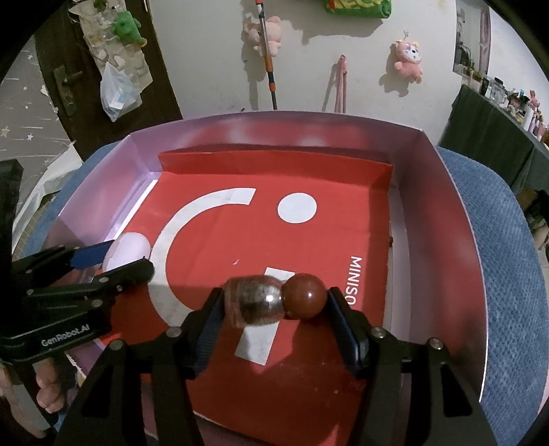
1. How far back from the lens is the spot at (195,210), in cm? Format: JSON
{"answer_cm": 17.4}
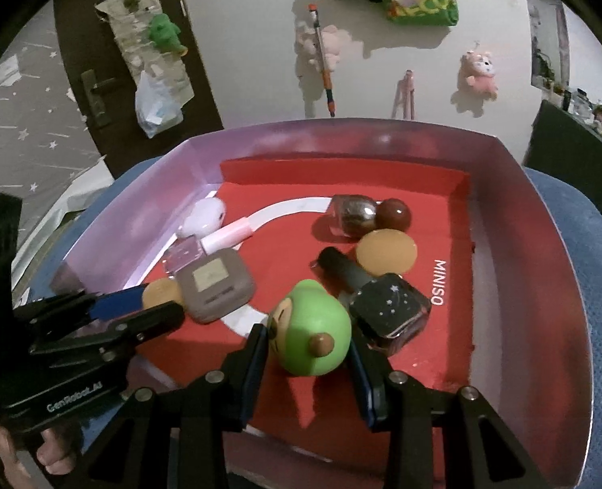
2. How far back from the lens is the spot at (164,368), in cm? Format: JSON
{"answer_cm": 12.0}
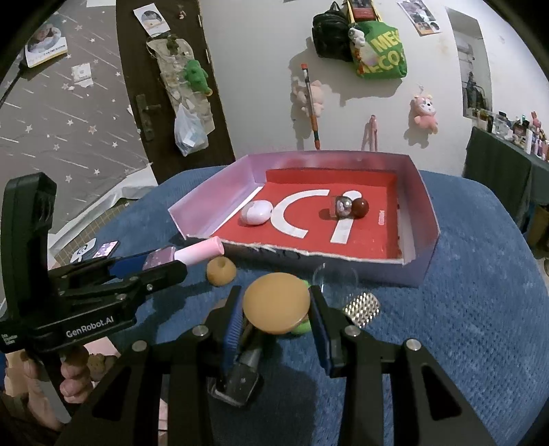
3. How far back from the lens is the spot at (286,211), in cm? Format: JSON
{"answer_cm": 30.6}
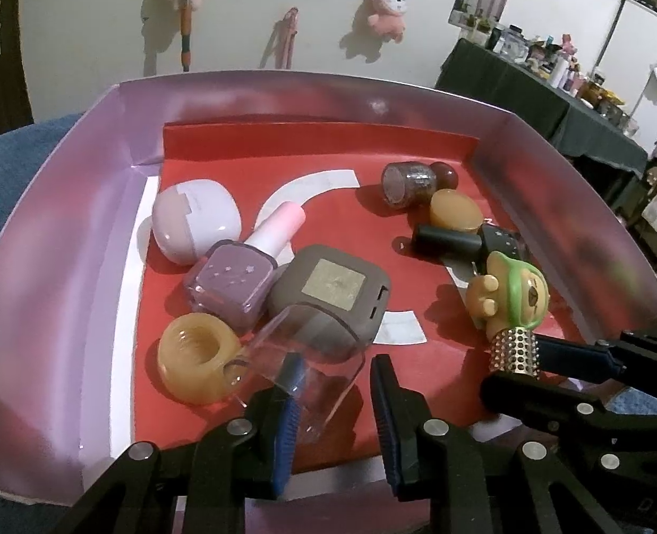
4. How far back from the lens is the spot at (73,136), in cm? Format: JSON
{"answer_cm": 10.7}
